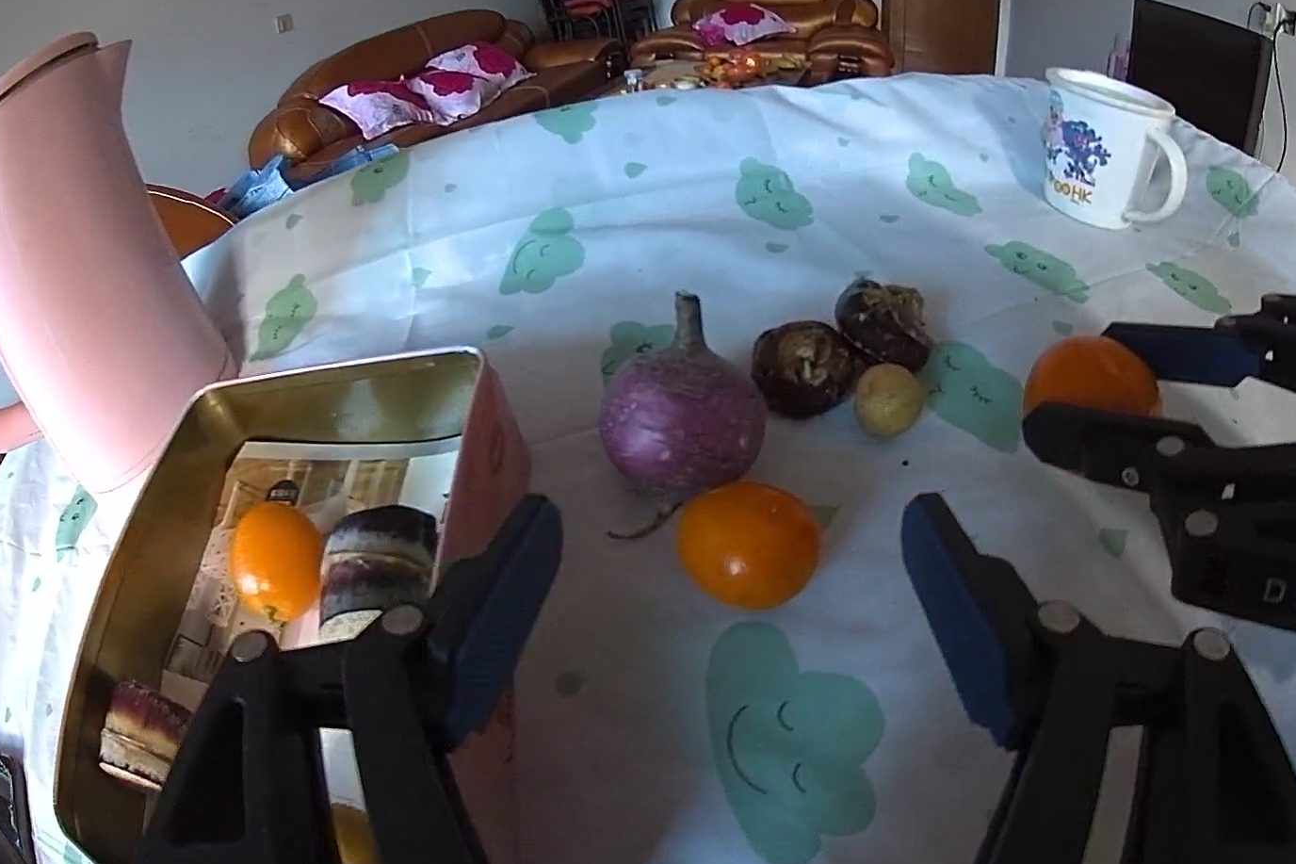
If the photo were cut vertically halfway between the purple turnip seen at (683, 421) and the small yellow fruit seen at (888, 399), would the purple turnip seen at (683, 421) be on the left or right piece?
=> left
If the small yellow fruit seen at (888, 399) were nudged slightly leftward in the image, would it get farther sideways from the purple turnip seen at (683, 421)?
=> no
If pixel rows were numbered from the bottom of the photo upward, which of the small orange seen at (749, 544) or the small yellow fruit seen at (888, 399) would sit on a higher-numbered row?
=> the small yellow fruit
